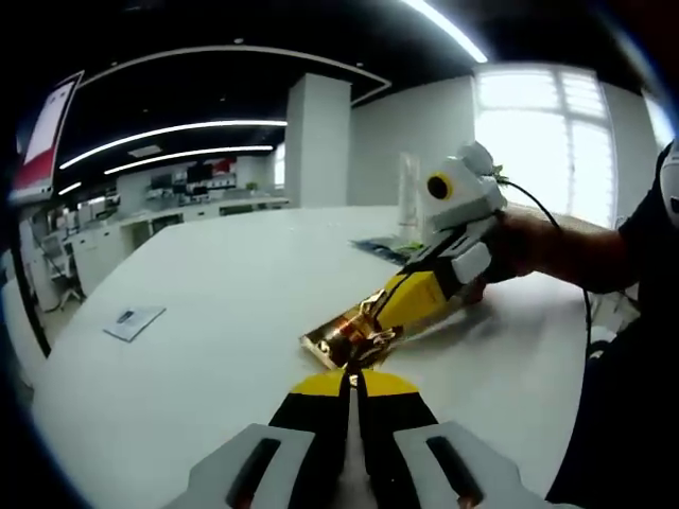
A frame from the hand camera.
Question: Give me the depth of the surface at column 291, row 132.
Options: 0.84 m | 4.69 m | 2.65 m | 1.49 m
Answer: 2.65 m

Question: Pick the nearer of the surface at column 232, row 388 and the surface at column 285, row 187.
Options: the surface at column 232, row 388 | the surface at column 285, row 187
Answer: the surface at column 232, row 388

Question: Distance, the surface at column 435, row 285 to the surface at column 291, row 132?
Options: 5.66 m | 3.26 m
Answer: 3.26 m

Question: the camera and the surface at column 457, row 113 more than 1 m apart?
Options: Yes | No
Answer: Yes

